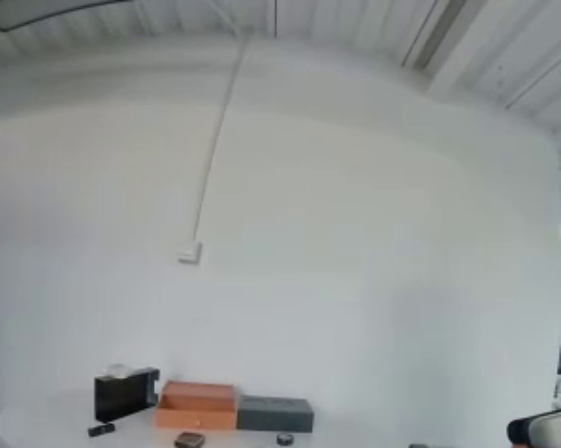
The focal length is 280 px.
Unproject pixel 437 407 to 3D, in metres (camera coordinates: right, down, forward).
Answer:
(0.676, 0.773, 0.928)

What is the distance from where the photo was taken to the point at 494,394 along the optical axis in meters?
0.930

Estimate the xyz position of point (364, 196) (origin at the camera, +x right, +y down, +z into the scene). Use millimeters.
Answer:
(359, -129, 1238)

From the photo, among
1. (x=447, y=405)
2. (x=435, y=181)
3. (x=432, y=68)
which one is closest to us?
(x=447, y=405)

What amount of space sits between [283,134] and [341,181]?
0.341m

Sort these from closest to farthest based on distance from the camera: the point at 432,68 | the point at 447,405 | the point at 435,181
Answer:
the point at 447,405 < the point at 435,181 < the point at 432,68

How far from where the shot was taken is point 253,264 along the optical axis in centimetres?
114.7

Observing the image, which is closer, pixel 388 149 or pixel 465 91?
pixel 388 149

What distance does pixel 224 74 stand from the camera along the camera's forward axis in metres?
1.463

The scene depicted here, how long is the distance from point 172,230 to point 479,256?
1.383m

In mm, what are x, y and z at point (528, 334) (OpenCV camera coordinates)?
(1241, 480, 1020)

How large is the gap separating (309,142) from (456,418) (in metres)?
1.442

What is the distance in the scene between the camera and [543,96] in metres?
1.281

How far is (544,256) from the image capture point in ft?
3.781

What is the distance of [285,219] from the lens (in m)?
1.206

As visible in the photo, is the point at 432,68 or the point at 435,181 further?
the point at 432,68

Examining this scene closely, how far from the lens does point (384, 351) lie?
102.1 centimetres

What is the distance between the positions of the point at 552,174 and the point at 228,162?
184.2 cm

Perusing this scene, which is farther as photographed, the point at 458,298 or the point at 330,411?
the point at 458,298

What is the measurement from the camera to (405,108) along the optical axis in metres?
1.406

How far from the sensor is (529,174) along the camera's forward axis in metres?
1.314

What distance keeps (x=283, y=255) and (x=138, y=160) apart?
2.602 feet

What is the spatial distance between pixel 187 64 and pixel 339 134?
0.876 metres
